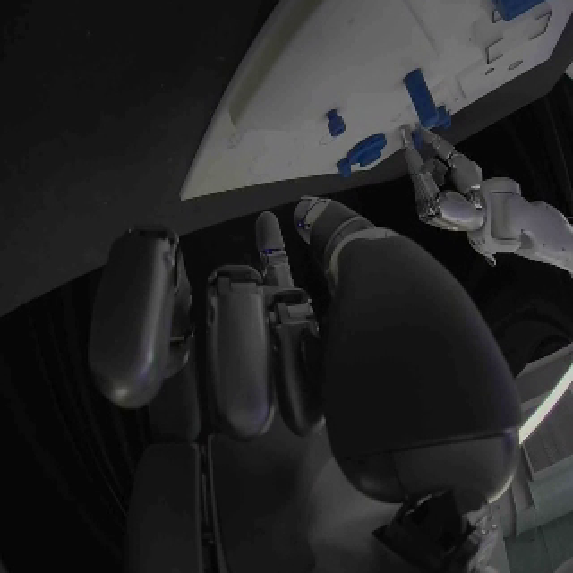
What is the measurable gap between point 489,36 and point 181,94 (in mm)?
221

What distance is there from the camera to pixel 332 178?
1.330 feet

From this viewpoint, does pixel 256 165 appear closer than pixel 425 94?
No

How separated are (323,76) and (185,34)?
77 millimetres

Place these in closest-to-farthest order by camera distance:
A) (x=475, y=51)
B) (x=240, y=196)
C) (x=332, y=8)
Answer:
(x=332, y=8) → (x=475, y=51) → (x=240, y=196)

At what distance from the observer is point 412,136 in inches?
11.81

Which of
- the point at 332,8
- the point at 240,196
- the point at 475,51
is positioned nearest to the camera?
the point at 332,8

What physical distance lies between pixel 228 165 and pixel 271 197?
0.539 ft

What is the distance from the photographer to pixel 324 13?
2.96 inches

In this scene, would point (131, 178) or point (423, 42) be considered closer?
point (423, 42)

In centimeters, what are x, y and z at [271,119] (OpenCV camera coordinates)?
(-1.2, -8.4, 13.9)

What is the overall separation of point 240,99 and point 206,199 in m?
0.15

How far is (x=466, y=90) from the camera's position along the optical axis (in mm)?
215

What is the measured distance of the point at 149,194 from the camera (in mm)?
188

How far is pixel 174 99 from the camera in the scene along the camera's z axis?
114 millimetres

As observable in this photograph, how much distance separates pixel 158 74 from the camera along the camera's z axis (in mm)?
94

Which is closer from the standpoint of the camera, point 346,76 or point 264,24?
point 264,24

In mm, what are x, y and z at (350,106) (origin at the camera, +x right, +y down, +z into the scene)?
(47, -113, 163)

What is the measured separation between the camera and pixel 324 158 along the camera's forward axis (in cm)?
29.6

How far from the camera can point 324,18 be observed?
0.256ft

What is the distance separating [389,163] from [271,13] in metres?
0.49

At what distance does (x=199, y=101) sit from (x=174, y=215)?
0.480ft

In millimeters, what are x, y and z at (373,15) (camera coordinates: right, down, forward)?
(37, -105, 81)
